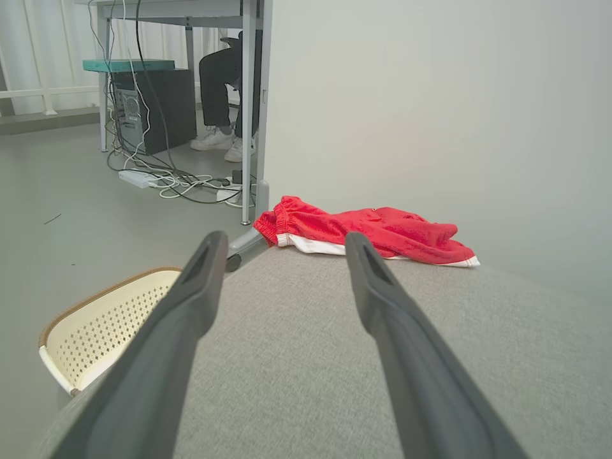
which farther pixel (x=458, y=291) or pixel (x=403, y=162) - pixel (x=403, y=162)
pixel (x=603, y=201) range from camera - 56.6 centimeters
true distance pixel (x=403, y=162) to pixel (x=458, y=291) - 42.1 centimeters
pixel (x=551, y=76) z-depth - 54.1 centimeters
camera range gap pixel (x=225, y=196) over pixel (x=345, y=150) - 63.8 centimeters
pixel (x=155, y=205) z distance from camera - 133.6 centimeters
